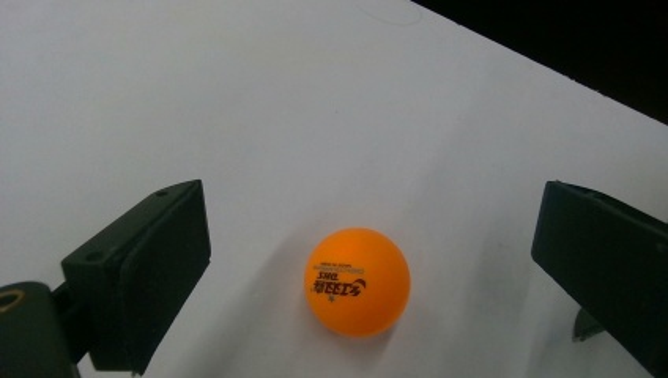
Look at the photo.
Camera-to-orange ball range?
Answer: Approx. 113 mm.
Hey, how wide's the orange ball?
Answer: Approx. 37 mm.
